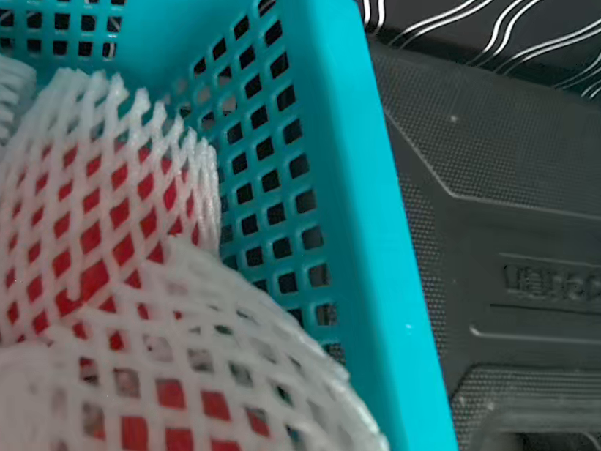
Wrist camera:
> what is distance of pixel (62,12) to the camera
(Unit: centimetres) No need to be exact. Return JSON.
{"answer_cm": 17}
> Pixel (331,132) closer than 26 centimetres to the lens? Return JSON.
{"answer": true}
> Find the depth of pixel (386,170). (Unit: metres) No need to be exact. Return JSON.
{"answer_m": 0.14}
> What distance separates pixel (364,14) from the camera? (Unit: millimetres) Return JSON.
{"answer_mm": 259}
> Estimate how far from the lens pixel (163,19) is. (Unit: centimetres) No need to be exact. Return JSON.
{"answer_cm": 18}
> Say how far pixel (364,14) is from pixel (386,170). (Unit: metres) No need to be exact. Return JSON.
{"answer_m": 0.14}
